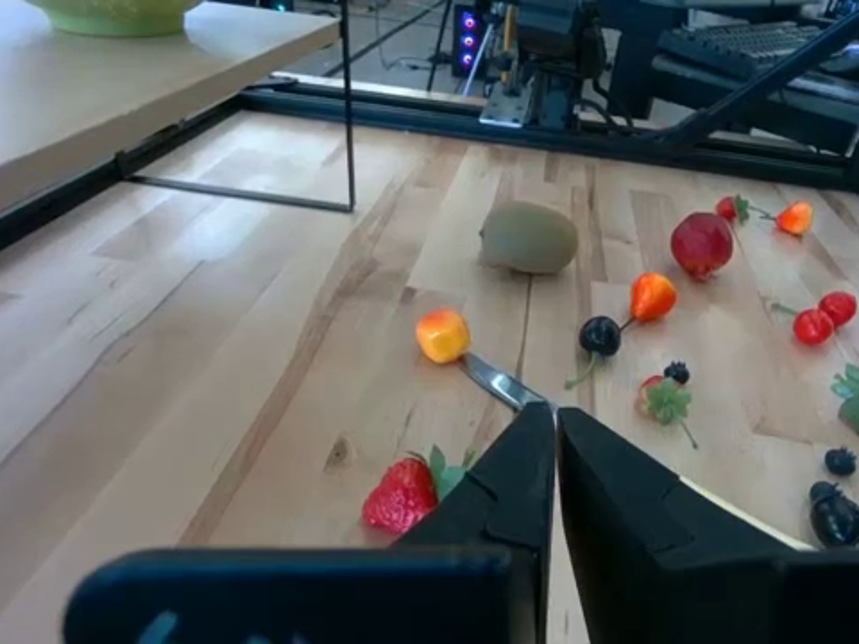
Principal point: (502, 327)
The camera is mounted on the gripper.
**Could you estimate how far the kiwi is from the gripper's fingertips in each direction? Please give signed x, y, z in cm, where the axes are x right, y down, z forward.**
0.7, -8.8, 30.5

